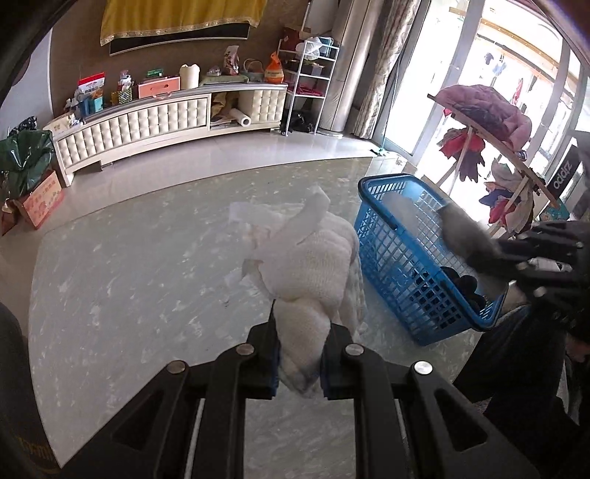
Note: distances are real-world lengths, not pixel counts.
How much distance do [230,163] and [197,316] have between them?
3.971 feet

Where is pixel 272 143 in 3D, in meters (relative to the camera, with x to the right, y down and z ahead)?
(-0.192, -0.767, 1.548)

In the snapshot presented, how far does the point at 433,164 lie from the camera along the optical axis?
167.2 centimetres

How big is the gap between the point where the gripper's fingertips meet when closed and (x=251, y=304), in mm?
176

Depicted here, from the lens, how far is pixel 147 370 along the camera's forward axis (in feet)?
0.642

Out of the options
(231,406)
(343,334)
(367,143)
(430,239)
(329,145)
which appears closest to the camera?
(231,406)

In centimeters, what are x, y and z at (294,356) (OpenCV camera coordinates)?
(-0.1, 4.1, 7.7)

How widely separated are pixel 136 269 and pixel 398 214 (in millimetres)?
411

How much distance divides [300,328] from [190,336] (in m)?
0.225

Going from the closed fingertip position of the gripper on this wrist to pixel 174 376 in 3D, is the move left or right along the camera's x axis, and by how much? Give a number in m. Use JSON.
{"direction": "left", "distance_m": 0.041}

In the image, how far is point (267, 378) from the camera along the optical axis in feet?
0.218

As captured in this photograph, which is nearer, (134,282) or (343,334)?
(343,334)

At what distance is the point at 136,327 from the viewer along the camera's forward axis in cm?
22.6

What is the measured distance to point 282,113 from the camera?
1.608m

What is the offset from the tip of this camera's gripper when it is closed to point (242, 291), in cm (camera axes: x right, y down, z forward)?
(-7.7, 2.6, 16.9)

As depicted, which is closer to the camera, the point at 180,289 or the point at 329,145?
the point at 180,289

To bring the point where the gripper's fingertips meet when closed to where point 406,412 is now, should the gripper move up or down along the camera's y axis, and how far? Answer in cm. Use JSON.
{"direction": "down", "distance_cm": 2.1}

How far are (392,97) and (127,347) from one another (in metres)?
2.383

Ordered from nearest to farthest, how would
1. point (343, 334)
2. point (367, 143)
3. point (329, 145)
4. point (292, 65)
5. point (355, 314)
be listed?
point (343, 334), point (355, 314), point (292, 65), point (329, 145), point (367, 143)

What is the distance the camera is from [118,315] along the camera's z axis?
0.226m

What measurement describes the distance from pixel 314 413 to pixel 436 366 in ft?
0.671

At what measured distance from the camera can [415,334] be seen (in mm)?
284

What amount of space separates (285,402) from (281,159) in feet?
4.677

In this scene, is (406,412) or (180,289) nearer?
(406,412)

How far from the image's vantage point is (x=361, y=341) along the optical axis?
28.2cm

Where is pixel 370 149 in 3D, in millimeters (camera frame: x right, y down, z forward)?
(670, -912, 1902)

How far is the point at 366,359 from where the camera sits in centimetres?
7.0
